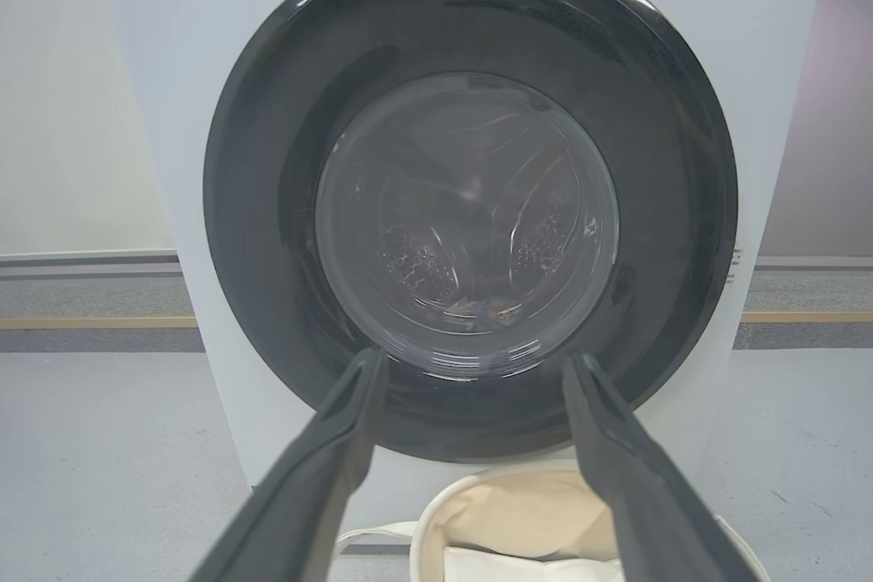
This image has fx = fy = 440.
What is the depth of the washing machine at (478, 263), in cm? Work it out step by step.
Real size ≈ 59.1 cm
Edges: (182, 263), (753, 263)
Size in pixels = 753 - 182 = 571 px
Distance from the camera = focal length × real size / size in pixels = 440 × 59.1 / 571 = 45.5 cm
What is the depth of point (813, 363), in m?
1.144
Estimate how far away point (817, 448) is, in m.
0.866
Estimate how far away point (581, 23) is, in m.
0.344
